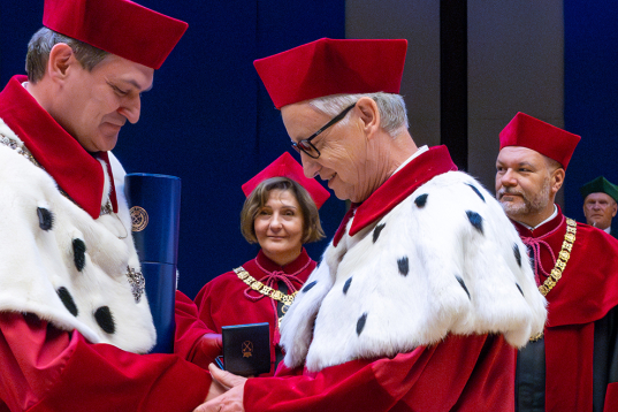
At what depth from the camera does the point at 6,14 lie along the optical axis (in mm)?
17318

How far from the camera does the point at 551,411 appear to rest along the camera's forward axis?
315 inches

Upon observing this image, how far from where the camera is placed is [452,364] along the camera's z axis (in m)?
3.67

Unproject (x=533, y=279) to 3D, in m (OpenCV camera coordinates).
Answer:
(0.43, 0.14, 3.90)

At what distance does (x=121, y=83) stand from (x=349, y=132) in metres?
0.50

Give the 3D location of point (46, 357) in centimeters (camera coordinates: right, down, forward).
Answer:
(-46, 27, 357)

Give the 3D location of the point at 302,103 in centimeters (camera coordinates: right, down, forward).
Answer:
(-1, -21, 422)

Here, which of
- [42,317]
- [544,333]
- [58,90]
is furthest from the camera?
[544,333]

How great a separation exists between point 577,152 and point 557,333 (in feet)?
29.2

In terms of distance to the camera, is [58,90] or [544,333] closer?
[58,90]

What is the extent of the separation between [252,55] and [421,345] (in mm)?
13606

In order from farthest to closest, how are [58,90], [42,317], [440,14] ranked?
[440,14]
[58,90]
[42,317]

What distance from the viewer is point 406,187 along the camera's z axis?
397 cm

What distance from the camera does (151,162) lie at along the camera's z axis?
56.6 ft

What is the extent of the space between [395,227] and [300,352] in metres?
0.54

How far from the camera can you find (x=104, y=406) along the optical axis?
3.68 m

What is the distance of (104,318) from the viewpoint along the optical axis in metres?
3.95

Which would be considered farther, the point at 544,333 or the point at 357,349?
the point at 544,333

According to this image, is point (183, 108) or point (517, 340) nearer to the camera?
point (517, 340)

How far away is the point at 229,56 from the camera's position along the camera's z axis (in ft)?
56.2

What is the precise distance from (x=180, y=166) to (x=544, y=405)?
30.9 feet

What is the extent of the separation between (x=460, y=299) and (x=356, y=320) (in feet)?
1.08

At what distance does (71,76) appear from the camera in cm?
424
